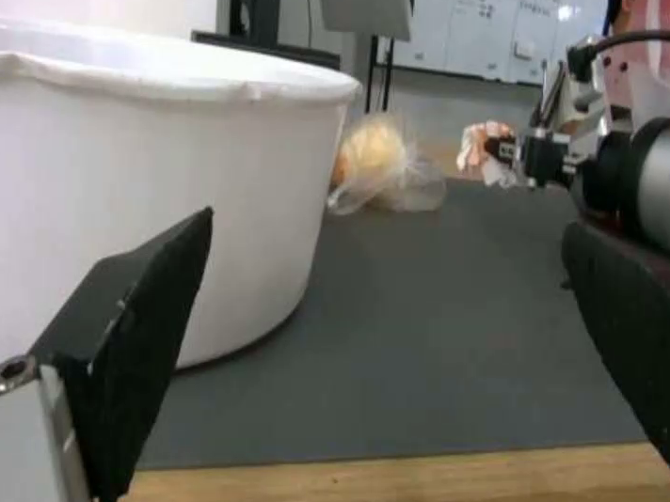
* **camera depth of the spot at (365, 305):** 26.2 centimeters
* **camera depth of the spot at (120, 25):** 70.1 centimeters
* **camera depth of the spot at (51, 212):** 14.5 centimeters
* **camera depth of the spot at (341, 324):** 24.1 centimeters
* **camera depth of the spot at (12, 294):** 15.7 centimeters
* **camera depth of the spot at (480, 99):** 325.1 centimeters
